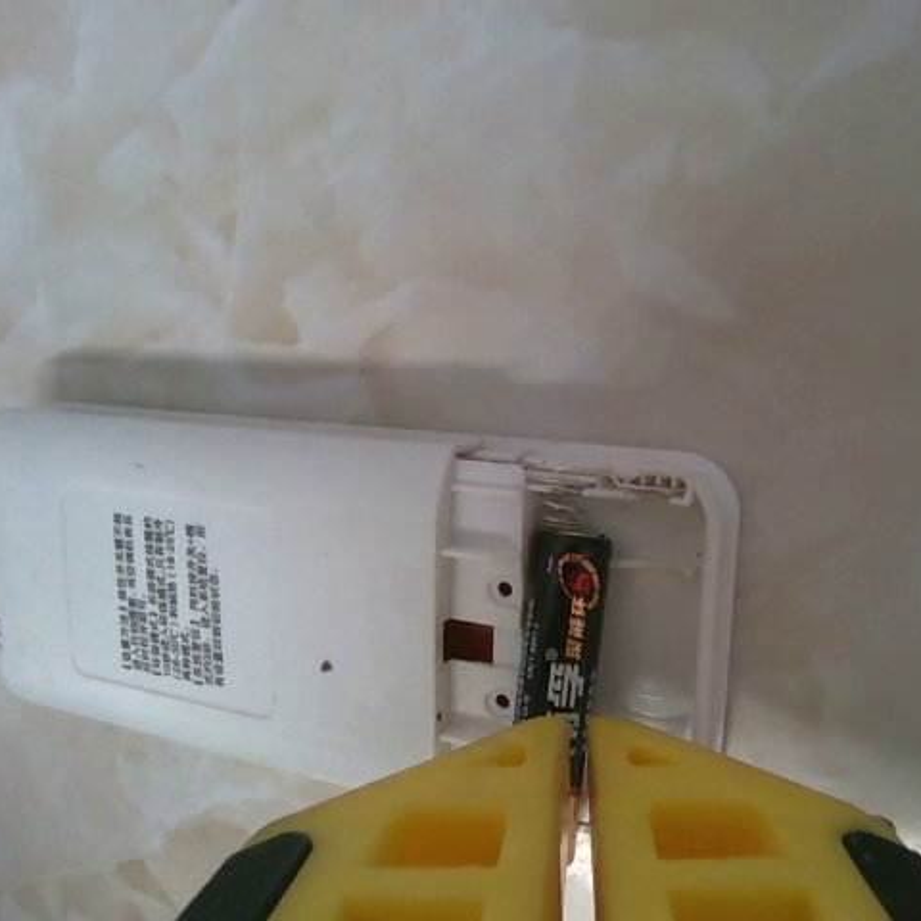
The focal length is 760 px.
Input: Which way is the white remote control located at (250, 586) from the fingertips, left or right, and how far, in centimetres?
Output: 4.7 cm left
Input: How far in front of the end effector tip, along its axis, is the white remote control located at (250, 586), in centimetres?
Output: 2.2 cm
